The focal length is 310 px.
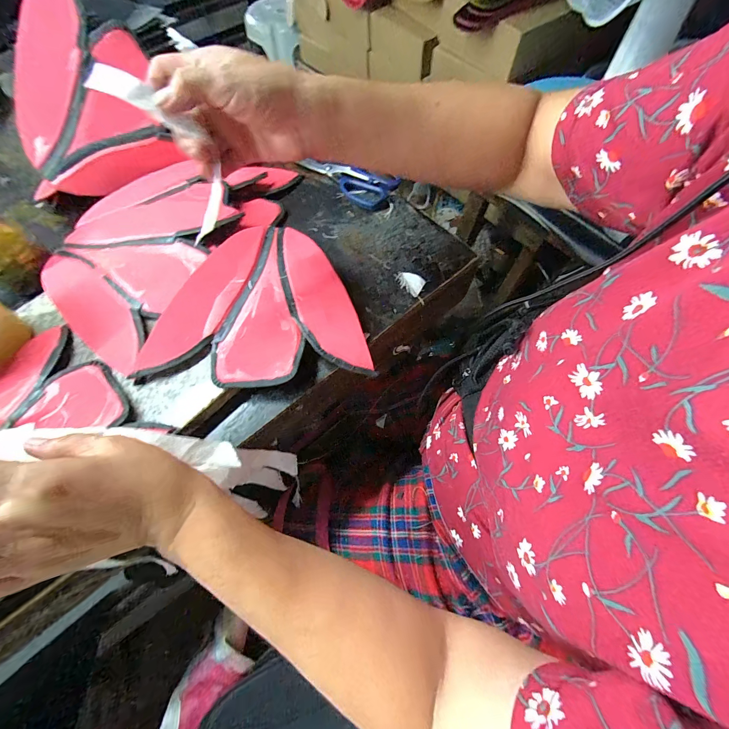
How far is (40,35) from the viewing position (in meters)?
0.388

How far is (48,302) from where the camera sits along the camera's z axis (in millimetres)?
376

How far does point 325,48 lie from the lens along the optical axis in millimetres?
1068

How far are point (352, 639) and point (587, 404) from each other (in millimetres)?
215

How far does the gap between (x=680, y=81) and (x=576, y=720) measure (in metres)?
0.330

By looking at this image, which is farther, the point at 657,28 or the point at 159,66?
the point at 657,28

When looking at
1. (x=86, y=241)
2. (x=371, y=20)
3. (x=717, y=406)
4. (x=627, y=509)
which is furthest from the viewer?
(x=371, y=20)

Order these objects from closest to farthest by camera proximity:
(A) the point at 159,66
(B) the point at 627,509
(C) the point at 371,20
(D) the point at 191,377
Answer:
(B) the point at 627,509 → (A) the point at 159,66 → (D) the point at 191,377 → (C) the point at 371,20

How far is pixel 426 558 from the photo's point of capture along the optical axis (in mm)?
378

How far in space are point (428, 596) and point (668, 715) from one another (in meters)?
0.289

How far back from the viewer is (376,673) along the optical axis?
0.190 metres

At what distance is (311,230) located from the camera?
42.8 cm

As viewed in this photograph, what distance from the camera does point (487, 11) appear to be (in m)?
0.562

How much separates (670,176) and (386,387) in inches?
16.51

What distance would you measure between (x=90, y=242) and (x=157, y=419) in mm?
265

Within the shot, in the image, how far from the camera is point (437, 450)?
0.387 meters

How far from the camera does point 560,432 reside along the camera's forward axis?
0.731ft

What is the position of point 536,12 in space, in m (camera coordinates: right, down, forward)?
(0.319, -0.651, 0.579)

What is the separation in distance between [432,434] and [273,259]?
0.294m

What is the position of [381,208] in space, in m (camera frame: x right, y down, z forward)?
(0.023, -0.215, 0.431)

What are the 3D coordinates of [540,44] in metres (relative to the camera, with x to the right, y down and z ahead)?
(0.326, -0.594, 0.582)

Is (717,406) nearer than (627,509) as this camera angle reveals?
Yes

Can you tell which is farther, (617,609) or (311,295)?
(311,295)
